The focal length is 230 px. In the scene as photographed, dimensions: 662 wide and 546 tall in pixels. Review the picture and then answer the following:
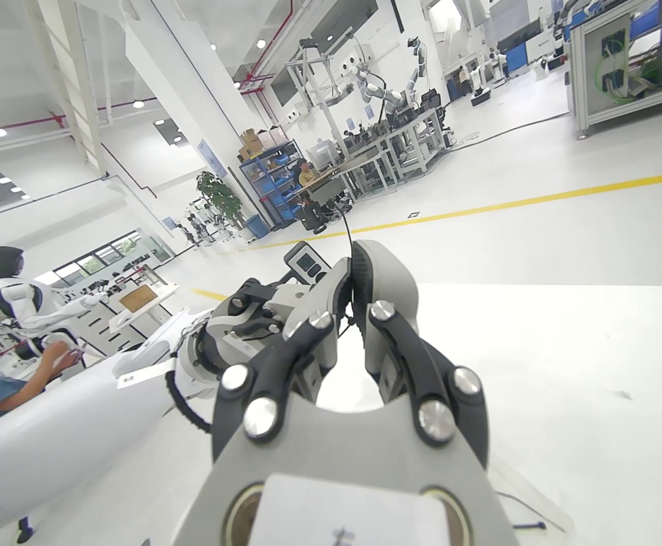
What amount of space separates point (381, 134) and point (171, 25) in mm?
4296

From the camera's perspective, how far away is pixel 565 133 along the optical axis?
8.247 feet

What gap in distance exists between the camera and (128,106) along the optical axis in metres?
5.60

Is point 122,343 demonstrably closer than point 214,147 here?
Yes

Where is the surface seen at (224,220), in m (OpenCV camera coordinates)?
(-3.260, -0.901, 5.912)

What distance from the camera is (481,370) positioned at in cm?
34.5

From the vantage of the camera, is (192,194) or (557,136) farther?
(192,194)

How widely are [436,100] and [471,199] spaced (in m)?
2.66

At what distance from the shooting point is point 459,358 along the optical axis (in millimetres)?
377

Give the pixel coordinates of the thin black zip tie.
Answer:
[348, 232]

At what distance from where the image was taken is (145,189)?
606.6 cm

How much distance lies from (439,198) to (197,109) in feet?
15.96

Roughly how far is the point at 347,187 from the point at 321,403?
13.253ft

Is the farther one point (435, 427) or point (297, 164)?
point (297, 164)

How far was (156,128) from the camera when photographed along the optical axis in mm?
6008

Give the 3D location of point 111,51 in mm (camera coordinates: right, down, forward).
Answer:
(-4608, -3923, 4381)

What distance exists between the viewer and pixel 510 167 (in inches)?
98.84

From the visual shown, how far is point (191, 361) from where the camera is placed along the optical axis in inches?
7.90
